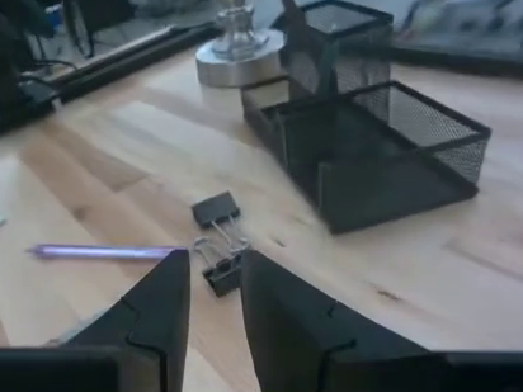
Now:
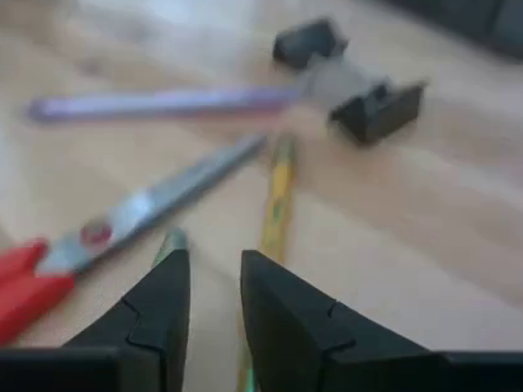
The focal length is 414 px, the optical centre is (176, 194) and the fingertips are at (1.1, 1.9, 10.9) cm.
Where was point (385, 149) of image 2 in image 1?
[231, 297]
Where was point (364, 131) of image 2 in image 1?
[215, 288]
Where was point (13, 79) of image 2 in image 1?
[31, 219]
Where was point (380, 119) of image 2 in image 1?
[221, 284]
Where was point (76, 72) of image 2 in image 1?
[71, 218]
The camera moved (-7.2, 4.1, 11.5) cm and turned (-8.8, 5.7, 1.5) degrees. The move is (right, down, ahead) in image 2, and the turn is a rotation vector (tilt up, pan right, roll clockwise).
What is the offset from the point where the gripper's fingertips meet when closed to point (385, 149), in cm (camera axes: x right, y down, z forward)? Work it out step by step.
Same point in image 1: (231, 297)
Lens distortion: small
With the camera's turn undone = (231, 297) rotated by (8.8, -5.7, -1.5) degrees = (190, 230)
Shift in x = 190 - 385 = -195 px
Pixels from centre = 190 - 176 = 14 px
Depth = (focal length * move right - pixels from centre * move ahead) / shift = (414 * (-7.2) - 14 * 11.5) / (-195) = (-2980.8 - 161) / (-195) = -3141.8 / (-195) = 16.1 cm
Right of the camera = (x - centre x) * depth / focal length = (385 - 176) * 16.1 / 414 = 8.1 cm
Down from the camera = (y - centre y) * depth / focal length = (149 - 194) * 16.1 / 414 = -1.8 cm
Offset = (right, down, depth) - fingertips = (8.1, -1.8, 16.1) - (1.1, 1.9, 10.9) = (7.0, -3.7, 5.2) cm
Would closing now pinch that exact spot? no
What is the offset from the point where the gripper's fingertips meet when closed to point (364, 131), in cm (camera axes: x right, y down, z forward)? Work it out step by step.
Same point in image 1: (215, 288)
Lens distortion: small
With the camera's turn undone = (215, 288) rotated by (8.8, -5.7, -1.5) degrees = (175, 222)
Shift in x = 175 - 364 = -189 px
Pixels from centre = 175 - 176 = -1 px
Depth = (focal length * move right - pixels from centre * move ahead) / shift = (414 * (-7.2) - (-1) * 11.5) / (-189) = (-2980.8 - (-11.5)) / (-189) = -2969.3 / (-189) = 15.7 cm
Right of the camera = (x - centre x) * depth / focal length = (364 - 176) * 15.7 / 414 = 7.1 cm
Down from the camera = (y - centre y) * depth / focal length = (131 - 194) * 15.7 / 414 = -2.4 cm
Offset = (right, down, depth) - fingertips = (7.1, -2.4, 15.7) - (1.1, 1.9, 10.9) = (6.0, -4.3, 4.8) cm
Would closing now pinch that exact spot? no
